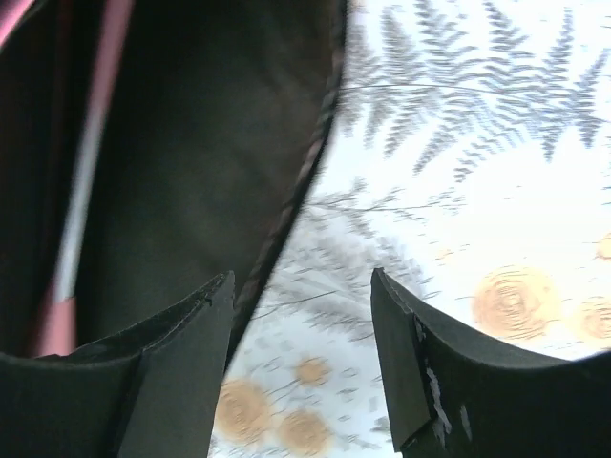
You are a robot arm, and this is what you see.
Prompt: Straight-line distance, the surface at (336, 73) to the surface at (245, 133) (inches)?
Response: Around 2.4 in, point to point.

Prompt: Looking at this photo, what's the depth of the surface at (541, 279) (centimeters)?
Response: 19.1 cm or so.

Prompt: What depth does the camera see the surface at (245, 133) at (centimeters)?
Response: Roughly 22.3 cm.

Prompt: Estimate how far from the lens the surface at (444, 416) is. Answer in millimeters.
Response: 71 mm, roughly.

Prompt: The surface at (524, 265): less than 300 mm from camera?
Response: Yes

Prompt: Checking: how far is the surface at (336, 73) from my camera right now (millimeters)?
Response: Approximately 211 mm.

